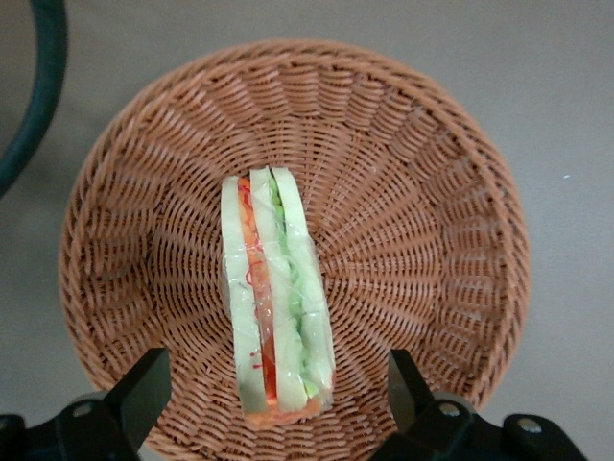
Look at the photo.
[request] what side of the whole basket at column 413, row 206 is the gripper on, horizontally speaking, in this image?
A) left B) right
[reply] A)
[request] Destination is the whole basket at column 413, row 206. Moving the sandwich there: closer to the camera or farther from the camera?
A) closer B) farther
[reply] B)
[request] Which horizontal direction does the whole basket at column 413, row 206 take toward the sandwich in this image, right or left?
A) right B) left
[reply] B)
